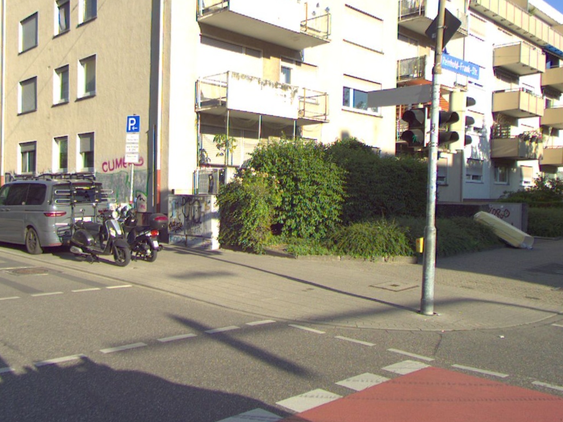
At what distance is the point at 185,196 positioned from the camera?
15.0m

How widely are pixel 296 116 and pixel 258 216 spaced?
6.08 m

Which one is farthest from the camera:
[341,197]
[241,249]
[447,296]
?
[341,197]

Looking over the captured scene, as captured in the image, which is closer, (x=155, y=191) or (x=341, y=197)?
(x=341, y=197)

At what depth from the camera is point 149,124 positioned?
655 inches

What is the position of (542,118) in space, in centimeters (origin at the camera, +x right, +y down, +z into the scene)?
(1816, -631, 4147)

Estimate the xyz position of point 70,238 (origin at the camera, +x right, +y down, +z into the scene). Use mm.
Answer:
(-4764, 611, 11680)

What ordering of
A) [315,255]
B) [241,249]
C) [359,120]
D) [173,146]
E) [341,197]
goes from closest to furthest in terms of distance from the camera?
[315,255], [241,249], [341,197], [173,146], [359,120]

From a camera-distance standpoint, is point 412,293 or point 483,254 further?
point 483,254

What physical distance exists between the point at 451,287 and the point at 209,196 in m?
6.69

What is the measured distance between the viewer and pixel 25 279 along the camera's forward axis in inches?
356

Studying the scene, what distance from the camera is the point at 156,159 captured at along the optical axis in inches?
648

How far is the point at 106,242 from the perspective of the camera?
11309 mm

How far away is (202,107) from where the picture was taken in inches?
651

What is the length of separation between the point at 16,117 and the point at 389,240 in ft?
61.7

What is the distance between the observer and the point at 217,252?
1323cm

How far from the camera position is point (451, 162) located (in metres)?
31.2

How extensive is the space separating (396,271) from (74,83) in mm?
14504

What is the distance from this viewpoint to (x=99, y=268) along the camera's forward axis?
10584 mm

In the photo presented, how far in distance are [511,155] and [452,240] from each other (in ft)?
83.7

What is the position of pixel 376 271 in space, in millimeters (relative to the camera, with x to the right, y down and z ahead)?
(1856, 1164, 11364)

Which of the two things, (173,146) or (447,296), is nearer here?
(447,296)

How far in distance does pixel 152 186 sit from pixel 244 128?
12.7 ft
